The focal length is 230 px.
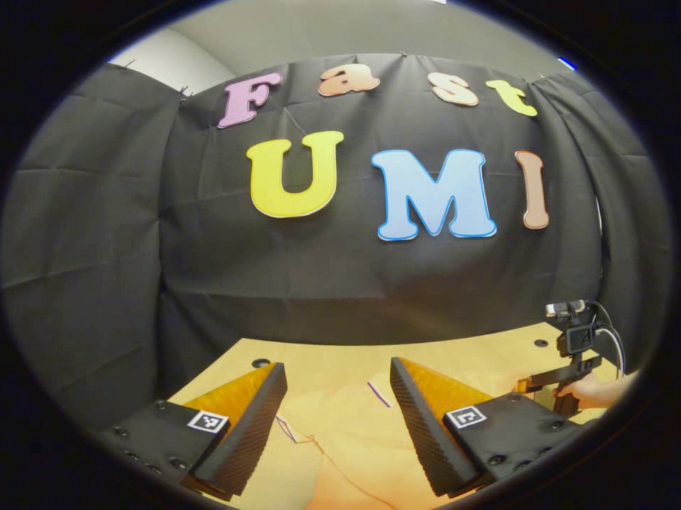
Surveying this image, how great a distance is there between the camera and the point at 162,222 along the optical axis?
29.75 inches

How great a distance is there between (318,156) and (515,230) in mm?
690

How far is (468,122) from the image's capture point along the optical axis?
0.56 m

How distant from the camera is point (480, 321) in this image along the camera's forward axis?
2.045ft

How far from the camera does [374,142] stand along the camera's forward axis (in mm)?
616

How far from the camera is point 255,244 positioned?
705mm

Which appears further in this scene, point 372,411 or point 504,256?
point 504,256

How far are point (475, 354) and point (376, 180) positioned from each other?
0.66 metres

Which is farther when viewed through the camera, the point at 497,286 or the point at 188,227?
the point at 188,227

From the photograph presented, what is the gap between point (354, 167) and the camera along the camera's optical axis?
633 mm

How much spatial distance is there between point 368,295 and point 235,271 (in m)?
0.46

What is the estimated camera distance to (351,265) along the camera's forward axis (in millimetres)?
658

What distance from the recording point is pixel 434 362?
53.4cm

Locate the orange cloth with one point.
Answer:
(342, 440)

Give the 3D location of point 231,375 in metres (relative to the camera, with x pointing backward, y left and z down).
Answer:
(-0.489, 0.300, 0.378)

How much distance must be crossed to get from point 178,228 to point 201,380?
66.4cm

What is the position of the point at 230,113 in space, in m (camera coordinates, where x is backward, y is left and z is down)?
(-0.702, 0.461, -0.693)

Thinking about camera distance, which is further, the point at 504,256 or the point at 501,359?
the point at 504,256
